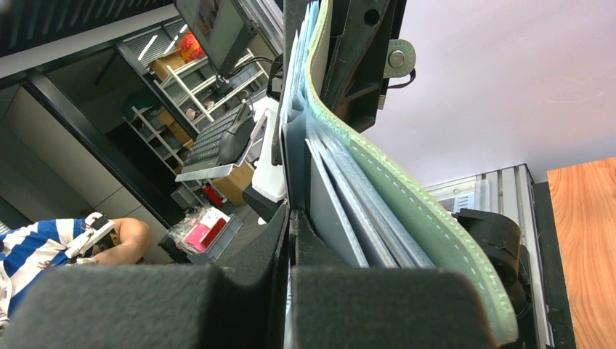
| distance from camera to the green cover located at x=414, y=204 (m) | 0.09 |
| distance from camera to the spot at pixel x=216, y=246 (m) | 3.49 |
| deeper object, the spot at pixel x=143, y=120 vs the spot at pixel x=17, y=102 | spot at pixel x=143, y=120 |
| camera depth of the spot at pixel x=118, y=170 (m) | 3.80 |
